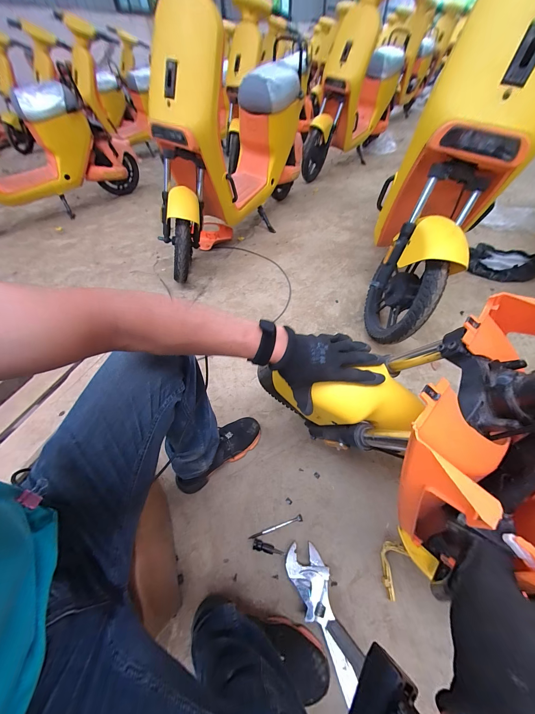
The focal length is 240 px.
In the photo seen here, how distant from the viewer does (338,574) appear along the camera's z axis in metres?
0.559

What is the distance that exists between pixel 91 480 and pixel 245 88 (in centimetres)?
187.9

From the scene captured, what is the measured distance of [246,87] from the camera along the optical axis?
4.248ft

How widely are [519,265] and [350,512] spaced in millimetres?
1396

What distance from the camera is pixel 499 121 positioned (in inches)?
23.33

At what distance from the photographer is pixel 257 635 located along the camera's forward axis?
0.401 m

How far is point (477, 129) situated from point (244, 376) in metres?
0.927

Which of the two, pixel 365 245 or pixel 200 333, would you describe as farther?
pixel 365 245

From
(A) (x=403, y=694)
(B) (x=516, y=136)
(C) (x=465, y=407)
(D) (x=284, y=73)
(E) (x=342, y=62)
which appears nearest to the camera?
(A) (x=403, y=694)

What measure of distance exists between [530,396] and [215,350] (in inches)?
13.23

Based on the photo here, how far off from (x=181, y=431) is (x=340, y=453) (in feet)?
1.517

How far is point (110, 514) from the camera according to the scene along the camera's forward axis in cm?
35.2

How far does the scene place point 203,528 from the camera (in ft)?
2.056

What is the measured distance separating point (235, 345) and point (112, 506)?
0.984ft

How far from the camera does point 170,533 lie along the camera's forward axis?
1.976 ft

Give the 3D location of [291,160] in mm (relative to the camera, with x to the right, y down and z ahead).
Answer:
(169, -1370, 1690)

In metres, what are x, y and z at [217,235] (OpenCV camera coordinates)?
(-0.318, -0.770, 1.538)

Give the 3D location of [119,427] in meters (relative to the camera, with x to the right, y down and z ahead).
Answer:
(-0.217, 0.103, 0.355)

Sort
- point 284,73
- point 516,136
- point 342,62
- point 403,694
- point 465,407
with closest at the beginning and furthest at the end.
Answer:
1. point 403,694
2. point 465,407
3. point 516,136
4. point 284,73
5. point 342,62

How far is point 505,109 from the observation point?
57.8 cm

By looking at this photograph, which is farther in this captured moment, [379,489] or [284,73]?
[284,73]

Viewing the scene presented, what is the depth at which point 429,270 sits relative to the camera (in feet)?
2.244

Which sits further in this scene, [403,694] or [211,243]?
[211,243]
